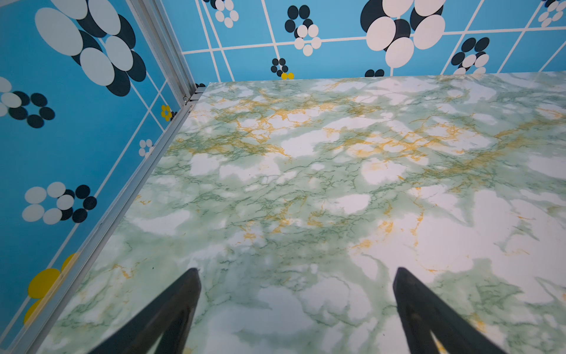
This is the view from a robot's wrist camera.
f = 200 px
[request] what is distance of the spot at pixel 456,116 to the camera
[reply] 32.6 cm, roughly.
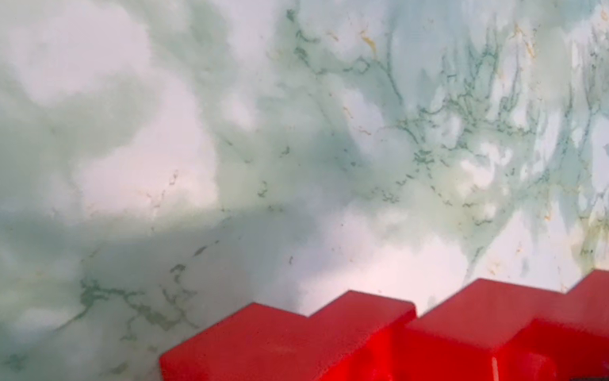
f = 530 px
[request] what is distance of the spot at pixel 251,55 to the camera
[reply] 14.0 cm, roughly.
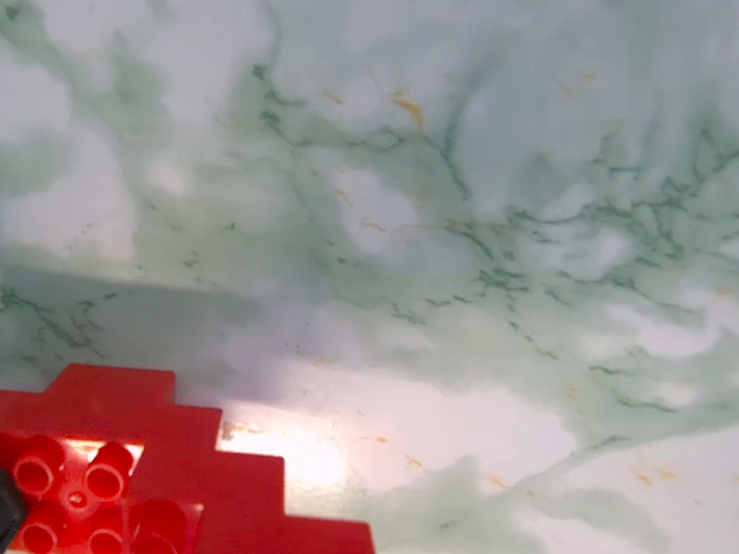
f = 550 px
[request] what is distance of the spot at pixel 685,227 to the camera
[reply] 16.5 cm, roughly.
